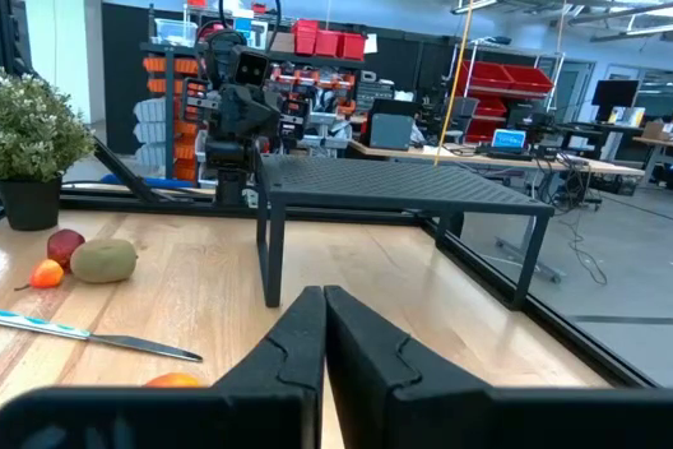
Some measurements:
Query: How far should you strafe to line up with the elongated orange-red toy fruit @ [47, 273]?
A: left: 27.4 cm
B: right: 27.4 cm
Result: A: left: 27.4 cm
Query: Where along the depth axis is the elongated orange-red toy fruit @ [47, 273], counting from the camera?
A: 31.3 cm
B: 45.7 cm
C: 66.8 cm
Result: B: 45.7 cm
